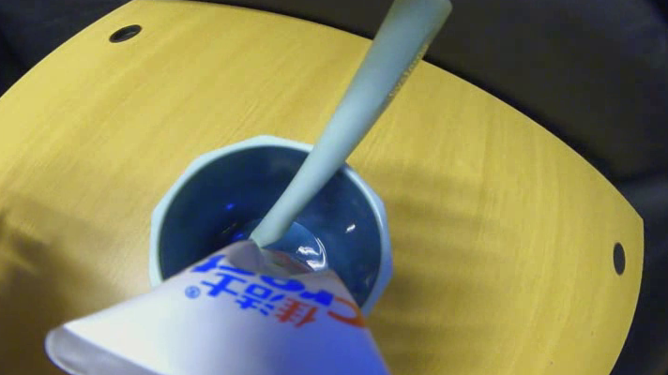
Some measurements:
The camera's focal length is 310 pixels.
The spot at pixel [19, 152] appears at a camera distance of 21.9 cm.
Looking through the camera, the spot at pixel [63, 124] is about 24.9 cm away.
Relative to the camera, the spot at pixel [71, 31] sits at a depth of 39.4 cm.
